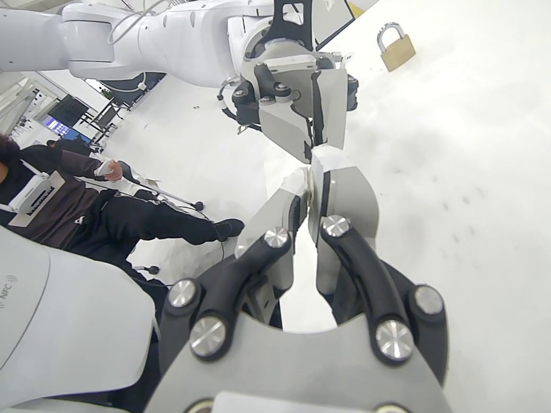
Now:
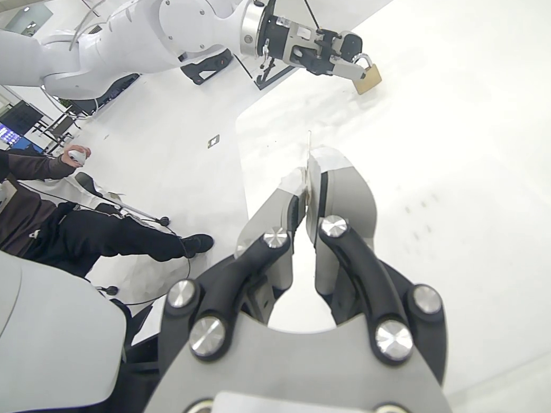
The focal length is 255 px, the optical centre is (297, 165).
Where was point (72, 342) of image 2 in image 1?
[100, 329]
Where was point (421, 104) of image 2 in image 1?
[465, 78]
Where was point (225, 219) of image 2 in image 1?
[254, 204]
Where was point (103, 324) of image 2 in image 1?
[132, 310]
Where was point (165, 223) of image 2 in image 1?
[200, 208]
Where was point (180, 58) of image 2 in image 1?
moved
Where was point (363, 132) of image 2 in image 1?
[394, 115]
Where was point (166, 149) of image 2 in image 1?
[199, 137]
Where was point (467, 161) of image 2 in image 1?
[524, 147]
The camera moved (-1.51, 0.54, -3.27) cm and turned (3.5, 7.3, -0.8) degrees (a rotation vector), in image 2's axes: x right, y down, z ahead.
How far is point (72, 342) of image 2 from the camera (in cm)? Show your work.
Match in image 1: (100, 329)
Lens distortion: too large to triangulate
Depth ≈ 32.3 cm
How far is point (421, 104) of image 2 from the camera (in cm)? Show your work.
Match in image 1: (465, 78)
Lens distortion: small
Without the rotation = (465, 78) rotated by (-3.5, -7.3, 0.8) degrees = (420, 102)
Parallax in y = 102 − 104 = -2 px, too small to triangulate
Depth ≈ 34.9 cm
